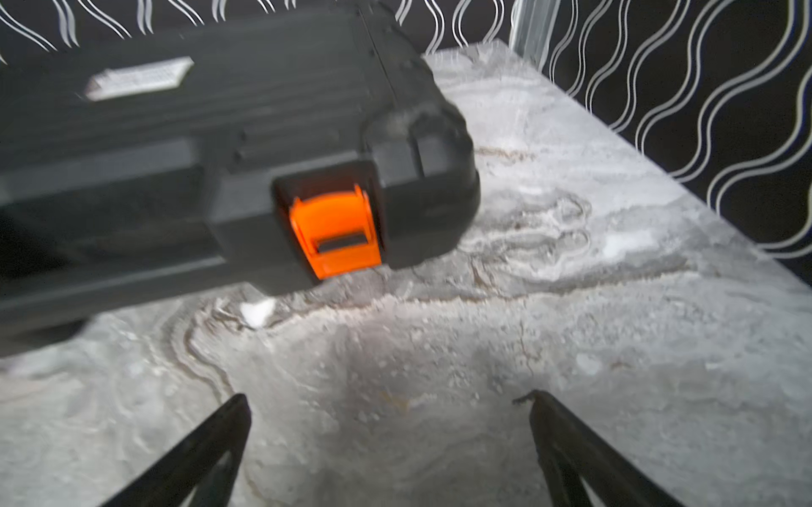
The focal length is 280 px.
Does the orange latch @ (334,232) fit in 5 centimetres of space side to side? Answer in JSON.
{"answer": true}
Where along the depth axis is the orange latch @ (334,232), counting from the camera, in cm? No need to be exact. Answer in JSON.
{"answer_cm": 14}
